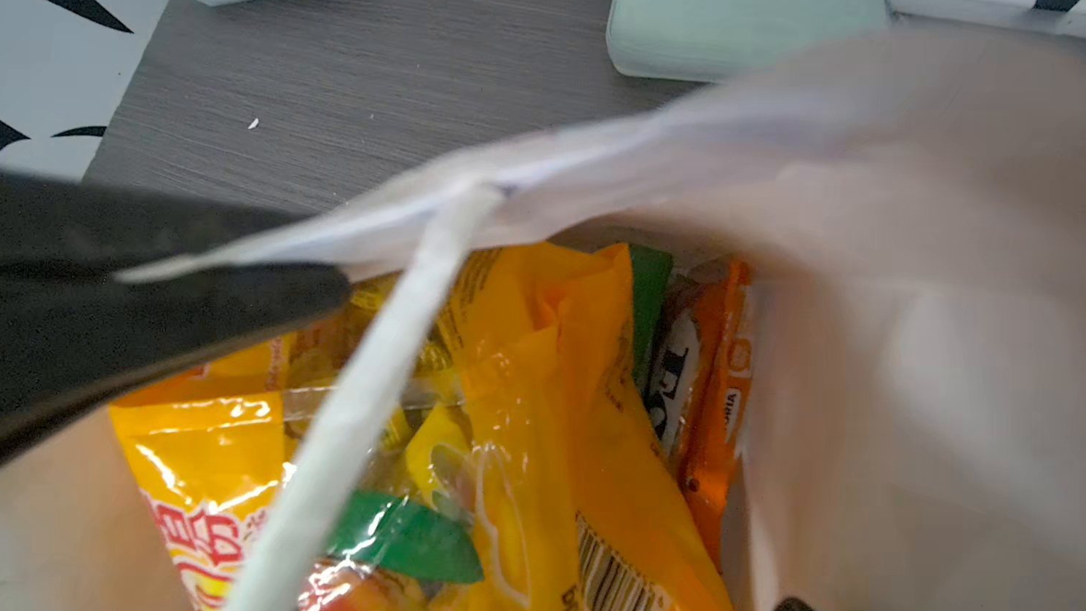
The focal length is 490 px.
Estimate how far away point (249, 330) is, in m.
0.062
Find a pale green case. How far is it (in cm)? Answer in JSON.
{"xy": [745, 14], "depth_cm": 31.0}
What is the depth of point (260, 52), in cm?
44.2
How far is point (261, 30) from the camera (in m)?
0.447
